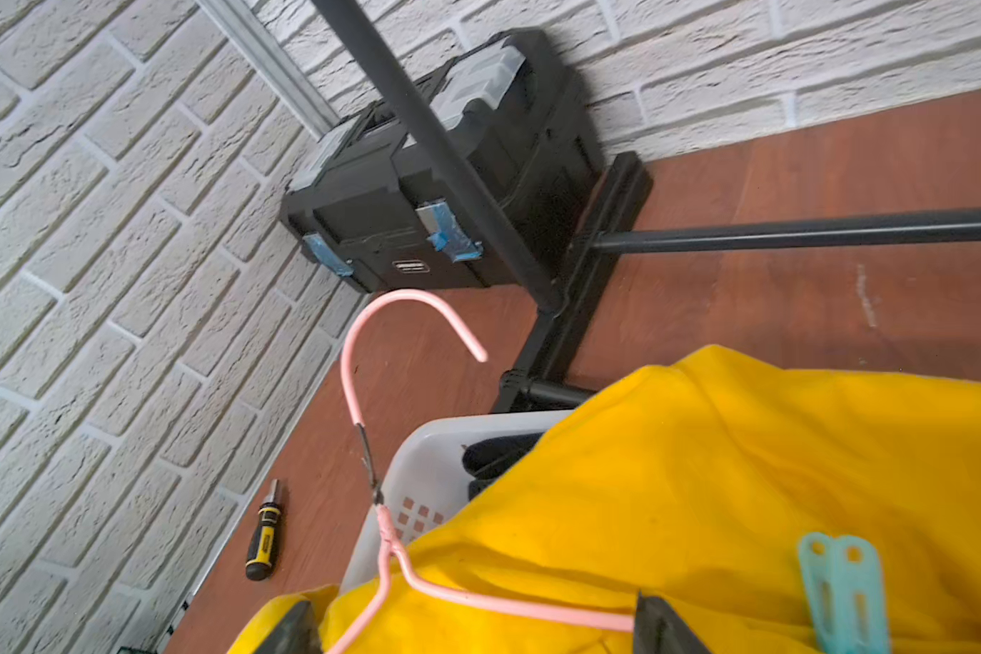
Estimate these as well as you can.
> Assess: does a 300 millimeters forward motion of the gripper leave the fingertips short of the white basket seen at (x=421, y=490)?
nope
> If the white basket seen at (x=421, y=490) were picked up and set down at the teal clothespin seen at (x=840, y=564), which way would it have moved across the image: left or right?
right
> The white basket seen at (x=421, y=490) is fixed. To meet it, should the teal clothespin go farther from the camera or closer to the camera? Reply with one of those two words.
farther
